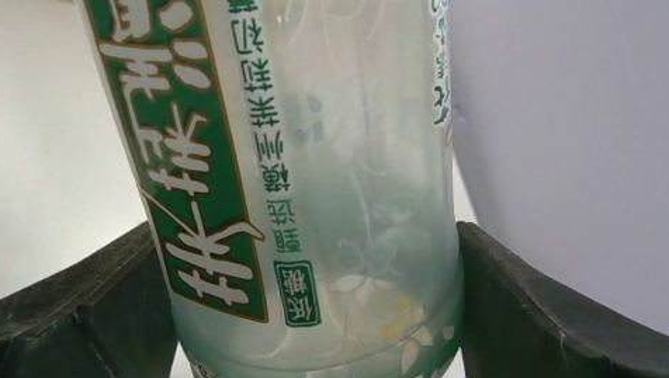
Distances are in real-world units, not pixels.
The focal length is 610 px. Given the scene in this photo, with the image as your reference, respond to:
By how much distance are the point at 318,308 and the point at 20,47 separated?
0.411 m

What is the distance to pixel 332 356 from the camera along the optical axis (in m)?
0.105

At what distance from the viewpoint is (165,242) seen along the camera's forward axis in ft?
0.334

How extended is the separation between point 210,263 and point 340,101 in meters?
0.034

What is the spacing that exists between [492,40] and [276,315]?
2.307ft

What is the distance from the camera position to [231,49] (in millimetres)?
80

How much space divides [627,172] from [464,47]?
0.257m

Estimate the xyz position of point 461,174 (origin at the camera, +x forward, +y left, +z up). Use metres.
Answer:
(0.955, -0.199, 0.023)

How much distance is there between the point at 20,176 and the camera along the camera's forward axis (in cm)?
44.5

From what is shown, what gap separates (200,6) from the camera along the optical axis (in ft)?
0.252

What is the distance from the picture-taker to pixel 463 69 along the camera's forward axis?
2.652 ft

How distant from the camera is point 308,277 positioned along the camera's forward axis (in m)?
0.097

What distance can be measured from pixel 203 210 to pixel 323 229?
19 mm

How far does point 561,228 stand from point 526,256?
133mm

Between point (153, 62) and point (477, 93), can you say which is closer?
point (153, 62)

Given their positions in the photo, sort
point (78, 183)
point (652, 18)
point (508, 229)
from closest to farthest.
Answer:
1. point (78, 183)
2. point (652, 18)
3. point (508, 229)

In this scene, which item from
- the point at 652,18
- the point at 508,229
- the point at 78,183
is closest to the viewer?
the point at 78,183

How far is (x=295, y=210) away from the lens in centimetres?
9.2

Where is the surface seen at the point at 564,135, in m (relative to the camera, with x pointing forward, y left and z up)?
(0.780, -0.296, 0.069)

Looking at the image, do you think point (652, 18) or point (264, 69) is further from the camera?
point (652, 18)

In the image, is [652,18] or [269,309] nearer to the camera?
[269,309]

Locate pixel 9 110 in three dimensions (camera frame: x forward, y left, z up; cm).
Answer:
(43.0, 23.1, 5.6)

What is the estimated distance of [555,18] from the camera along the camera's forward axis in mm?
661
